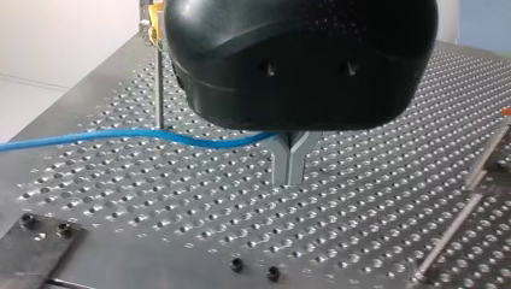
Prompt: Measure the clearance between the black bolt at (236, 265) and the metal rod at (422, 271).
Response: 15.0 centimetres

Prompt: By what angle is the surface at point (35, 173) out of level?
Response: 0 deg

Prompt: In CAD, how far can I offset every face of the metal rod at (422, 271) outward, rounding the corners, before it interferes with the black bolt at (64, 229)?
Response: 29.0 centimetres

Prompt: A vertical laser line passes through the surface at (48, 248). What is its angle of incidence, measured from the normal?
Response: 2 deg

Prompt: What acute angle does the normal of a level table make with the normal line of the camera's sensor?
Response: 53 deg

